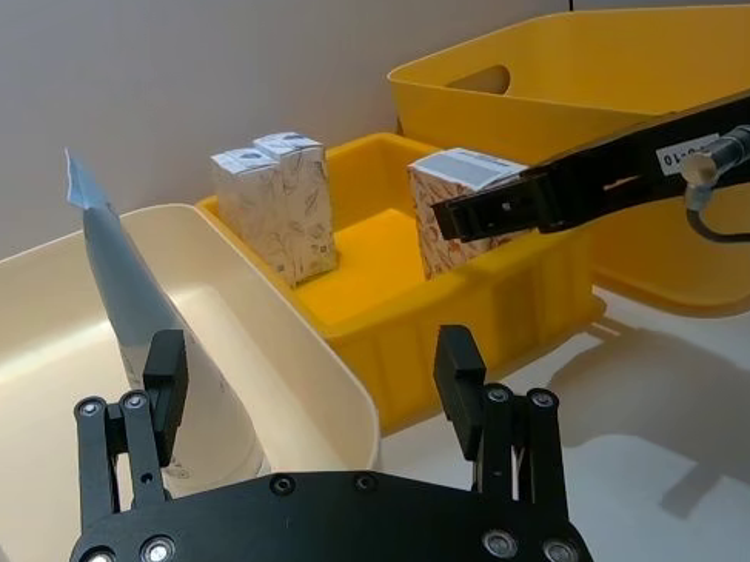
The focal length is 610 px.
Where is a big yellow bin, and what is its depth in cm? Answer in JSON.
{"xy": [555, 108], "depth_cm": 33.2}
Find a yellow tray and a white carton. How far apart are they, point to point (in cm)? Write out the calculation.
Yellow tray: pixel (524, 294), depth ~ 31.1 cm
White carton: pixel (301, 156), depth ~ 42.2 cm
Offset in the image plane ~ 14.2 cm
Depth offset = 42.2 - 31.1 = 11.1 cm
Distance = sqrt(offset in the image plane**2 + depth offset**2) = sqrt(14.2**2 + 11.1**2) = 18.0 cm
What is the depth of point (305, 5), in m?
0.476
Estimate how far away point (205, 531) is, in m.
0.116
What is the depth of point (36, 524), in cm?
31.0
